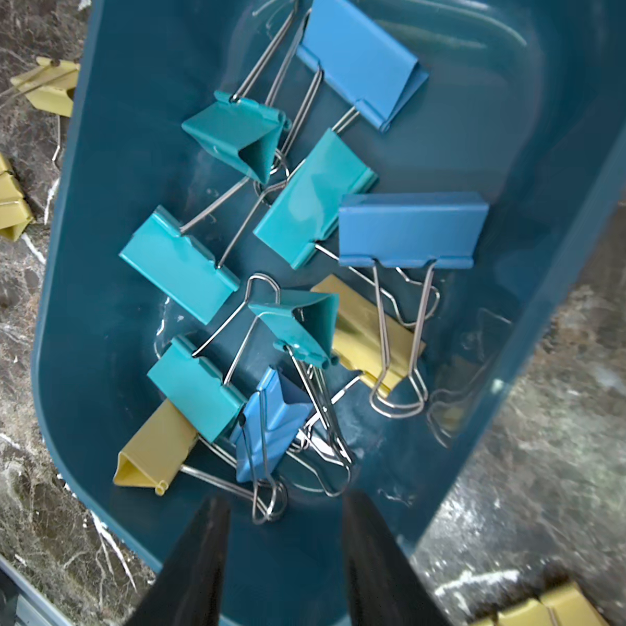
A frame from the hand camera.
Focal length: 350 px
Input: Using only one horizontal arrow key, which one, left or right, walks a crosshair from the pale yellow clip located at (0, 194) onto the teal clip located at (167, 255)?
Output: right
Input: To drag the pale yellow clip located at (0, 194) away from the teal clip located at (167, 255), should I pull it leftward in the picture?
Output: yes
